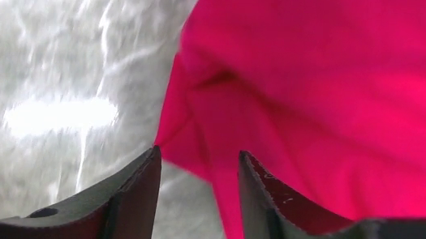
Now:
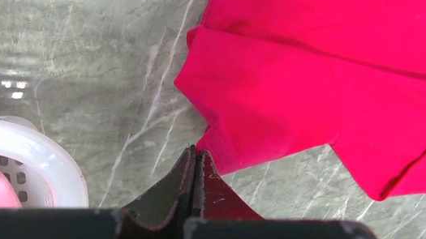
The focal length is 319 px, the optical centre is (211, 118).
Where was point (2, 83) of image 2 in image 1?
out of view
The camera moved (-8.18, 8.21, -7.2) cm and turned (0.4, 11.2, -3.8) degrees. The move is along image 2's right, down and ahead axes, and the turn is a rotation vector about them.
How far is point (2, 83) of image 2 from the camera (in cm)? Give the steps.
In image 1: out of view, so can't triangulate
Depth ≈ 20.5 cm
